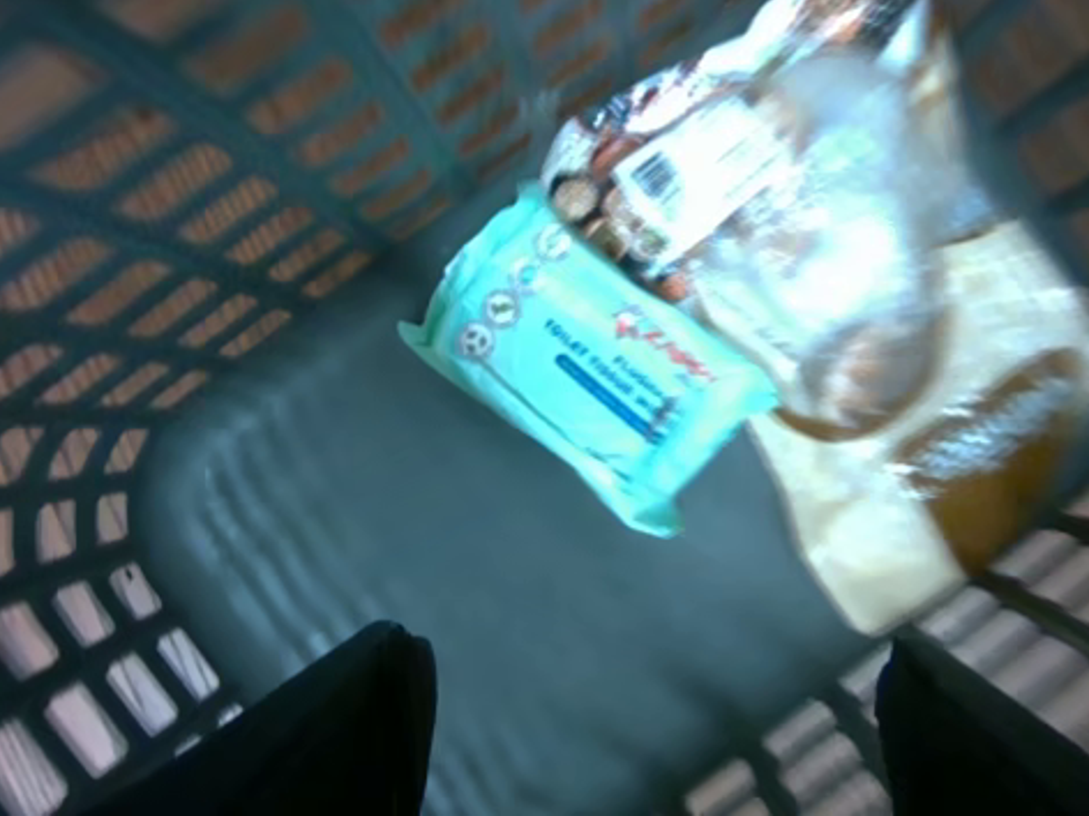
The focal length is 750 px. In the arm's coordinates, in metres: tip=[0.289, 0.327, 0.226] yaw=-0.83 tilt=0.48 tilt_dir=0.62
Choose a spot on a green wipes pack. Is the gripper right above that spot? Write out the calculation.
Green wipes pack: at (598, 369)
Going straight down, the gripper lands at: (616, 502)
Error right in the image ~ -0.007 m
Error up in the image ~ 0.049 m
Image right, in the arm's axes = (cos(yaw), sin(yaw)) = (cos(-0.83), sin(-0.83)) = (0.675, -0.738)
Image up, in the arm's axes = (-sin(yaw), cos(yaw)) = (0.738, 0.675)
Move = error right * image right + error up * image up = -0.007 * (0.675, -0.738) + 0.049 * (0.738, 0.675) = (0.031, 0.038) m
Target = tip + move = (0.289, 0.327) + (0.031, 0.038) = (0.320, 0.365) m
Distance to move = sqrt(0.031**2 + 0.038**2) = 0.049 m
Lined up (within 0.02 m)? 0.049 >= 0.02, so no
